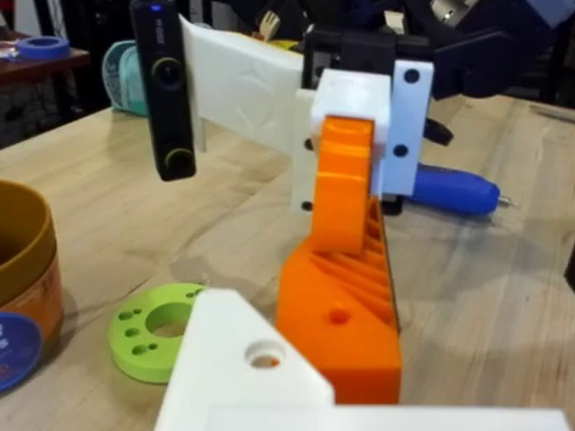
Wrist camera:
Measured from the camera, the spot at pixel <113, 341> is 359 mm away.
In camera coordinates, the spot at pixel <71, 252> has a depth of 468 mm.
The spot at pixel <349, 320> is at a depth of 108 mm.
